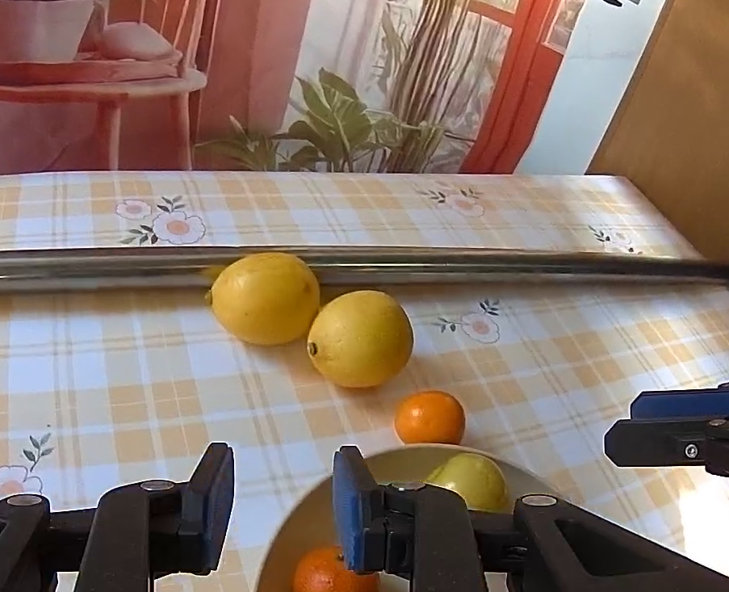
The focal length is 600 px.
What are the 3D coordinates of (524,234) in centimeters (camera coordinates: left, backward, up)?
(-15.1, -55.3, 5.7)

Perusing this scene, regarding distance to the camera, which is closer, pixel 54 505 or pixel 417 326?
pixel 54 505

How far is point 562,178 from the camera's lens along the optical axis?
68.9 cm

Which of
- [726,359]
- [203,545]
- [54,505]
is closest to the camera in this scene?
[203,545]

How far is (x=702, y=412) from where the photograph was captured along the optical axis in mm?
245

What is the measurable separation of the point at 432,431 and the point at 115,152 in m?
0.611

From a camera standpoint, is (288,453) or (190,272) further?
(190,272)

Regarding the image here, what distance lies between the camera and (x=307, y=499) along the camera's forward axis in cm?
26.5

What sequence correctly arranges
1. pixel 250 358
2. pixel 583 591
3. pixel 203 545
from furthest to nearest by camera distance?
pixel 250 358, pixel 203 545, pixel 583 591

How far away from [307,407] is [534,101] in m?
0.693

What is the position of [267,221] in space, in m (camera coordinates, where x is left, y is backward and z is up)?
(0.074, -0.458, 0.057)

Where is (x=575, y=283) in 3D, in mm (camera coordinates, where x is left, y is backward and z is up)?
(-187, -512, 12)

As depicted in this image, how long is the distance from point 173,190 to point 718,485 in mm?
482

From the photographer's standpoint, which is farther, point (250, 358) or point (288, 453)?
point (250, 358)

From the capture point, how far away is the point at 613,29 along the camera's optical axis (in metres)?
1.075

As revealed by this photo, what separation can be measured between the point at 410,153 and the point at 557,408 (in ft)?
1.809

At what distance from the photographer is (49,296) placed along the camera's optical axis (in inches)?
13.36

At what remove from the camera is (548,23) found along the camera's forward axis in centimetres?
77.3

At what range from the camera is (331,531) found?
0.271 m

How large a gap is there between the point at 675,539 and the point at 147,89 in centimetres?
72.6

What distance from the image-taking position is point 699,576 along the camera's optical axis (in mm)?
67

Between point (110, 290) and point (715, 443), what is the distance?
13.08 inches

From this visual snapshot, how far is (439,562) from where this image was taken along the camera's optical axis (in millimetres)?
79
